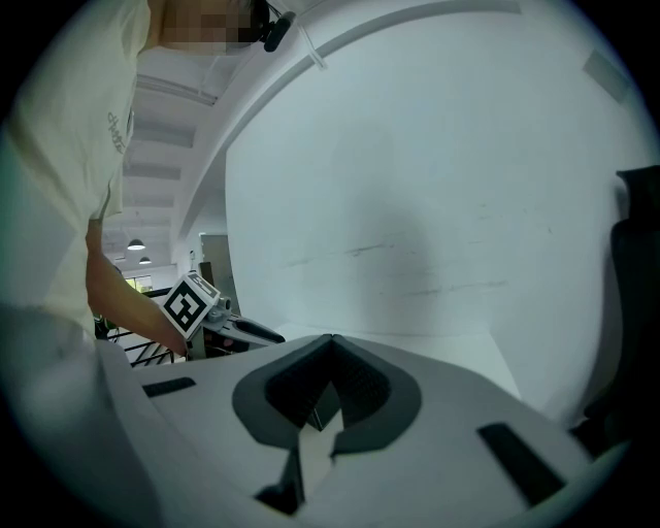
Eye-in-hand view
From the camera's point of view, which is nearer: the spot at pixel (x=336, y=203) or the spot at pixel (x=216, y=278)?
the spot at pixel (x=336, y=203)
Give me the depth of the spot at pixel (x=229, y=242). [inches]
40.9 in
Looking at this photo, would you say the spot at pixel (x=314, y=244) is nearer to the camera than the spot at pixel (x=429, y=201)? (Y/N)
N
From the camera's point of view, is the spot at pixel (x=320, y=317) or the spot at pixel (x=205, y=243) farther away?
the spot at pixel (x=205, y=243)
